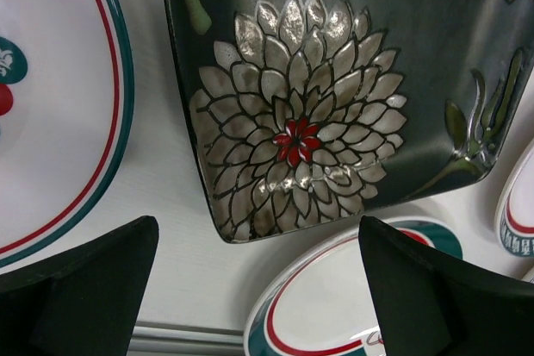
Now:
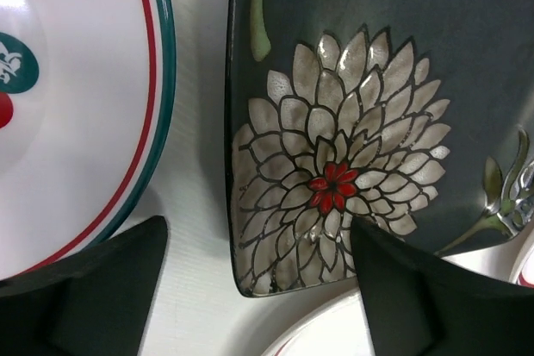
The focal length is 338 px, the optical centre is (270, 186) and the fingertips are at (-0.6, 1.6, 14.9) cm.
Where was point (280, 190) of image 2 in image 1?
[246, 147]
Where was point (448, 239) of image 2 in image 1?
[419, 182]
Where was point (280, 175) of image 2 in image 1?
[244, 134]
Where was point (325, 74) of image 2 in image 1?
[268, 39]
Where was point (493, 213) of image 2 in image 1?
[461, 156]
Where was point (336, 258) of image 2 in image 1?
[310, 206]
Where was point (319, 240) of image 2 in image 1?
[292, 191]
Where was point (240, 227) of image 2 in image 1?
[212, 180]
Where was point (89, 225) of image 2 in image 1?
[78, 195]
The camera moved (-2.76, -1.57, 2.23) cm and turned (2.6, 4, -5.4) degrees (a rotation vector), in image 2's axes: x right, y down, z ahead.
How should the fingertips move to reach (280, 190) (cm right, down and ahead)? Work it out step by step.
Same point in image 1: (246, 147)
Lens distortion: small
Corrected for the turn = (246, 147) rotated by (-2.6, -4, 5.4) degrees = (225, 159)
Shift in x = 225 - 280 = -55 px
Pixels from centre = 225 - 270 = -45 px
Depth = (focal length * move right - pixels from centre * move ahead) / shift = (338 * (-2.76) - (-45) * 2.23) / (-55) = (-932.88 - (-100.35)) / (-55) = -832.53 / (-55) = 15.1 cm
Right of the camera = (x - centre x) * depth / focal length = (280 - 270) * 15.1 / 338 = 0.4 cm
Down from the camera = (y - centre y) * depth / focal length = (190 - 186) * 15.1 / 338 = 0.2 cm
From the fingertips = (right, down, depth) - fingertips = (0.4, 0.2, 15.1) - (-0.6, 1.6, 14.9) = (1.0, -1.4, 0.2) cm
Between the fingers? maybe
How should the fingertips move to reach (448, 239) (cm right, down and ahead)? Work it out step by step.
Same point in image 1: (419, 182)
Lens distortion: small
Corrected for the turn = (419, 182) rotated by (-2.6, -4, 5.4) degrees = (391, 210)
Shift in x = 391 - 448 = -57 px
Pixels from centre = 391 - 270 = 121 px
Depth = (focal length * move right - pixels from centre * move ahead) / shift = (338 * (-2.76) - 121 * 2.23) / (-57) = (-932.88 - 269.83) / (-57) = -1202.71 / (-57) = 21.1 cm
Right of the camera ≈ 11.3 cm
Down from the camera ≈ 3.3 cm
From the fingertips = (right, down, depth) - fingertips = (11.3, 3.3, 21.1) - (-0.6, 1.6, 14.9) = (11.9, 1.7, 6.2) cm
Between the fingers? no
